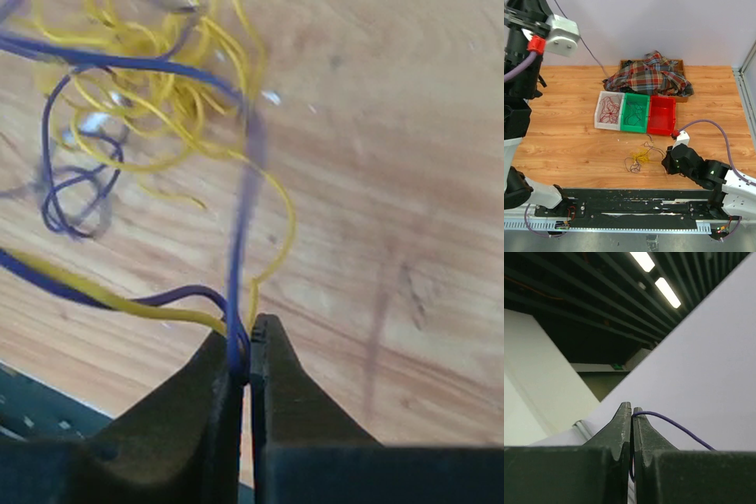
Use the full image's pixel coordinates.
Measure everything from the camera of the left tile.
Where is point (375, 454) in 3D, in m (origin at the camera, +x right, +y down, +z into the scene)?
(0.006, 0.010, 0.034)

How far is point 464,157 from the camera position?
219 mm

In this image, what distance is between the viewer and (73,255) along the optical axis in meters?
0.270

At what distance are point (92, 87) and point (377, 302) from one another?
5.43 inches

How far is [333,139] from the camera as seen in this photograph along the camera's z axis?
0.233 metres

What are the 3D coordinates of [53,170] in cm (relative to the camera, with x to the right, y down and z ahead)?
(-7.9, -3.3, 27.2)

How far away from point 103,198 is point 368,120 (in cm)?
10.7

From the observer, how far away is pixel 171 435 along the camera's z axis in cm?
8.1

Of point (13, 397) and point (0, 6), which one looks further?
point (13, 397)

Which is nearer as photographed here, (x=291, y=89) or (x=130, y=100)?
(x=291, y=89)

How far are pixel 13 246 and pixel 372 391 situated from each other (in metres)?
0.157

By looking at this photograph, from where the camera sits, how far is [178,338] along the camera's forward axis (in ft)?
0.841

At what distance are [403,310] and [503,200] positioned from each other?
0.049 metres

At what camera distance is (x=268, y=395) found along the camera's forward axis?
0.309ft

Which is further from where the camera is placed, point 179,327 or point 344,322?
point 179,327

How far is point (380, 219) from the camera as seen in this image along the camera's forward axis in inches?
9.01

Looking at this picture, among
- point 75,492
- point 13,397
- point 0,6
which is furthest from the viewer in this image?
point 13,397

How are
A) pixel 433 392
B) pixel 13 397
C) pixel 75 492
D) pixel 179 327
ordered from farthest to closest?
pixel 13 397 → pixel 179 327 → pixel 433 392 → pixel 75 492

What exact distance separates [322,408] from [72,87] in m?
0.212

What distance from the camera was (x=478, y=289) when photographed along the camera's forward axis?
0.219 m

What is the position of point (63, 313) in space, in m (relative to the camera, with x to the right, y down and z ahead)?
(-0.076, 0.025, 0.274)

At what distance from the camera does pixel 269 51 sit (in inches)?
9.43

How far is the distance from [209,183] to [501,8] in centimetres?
11.7
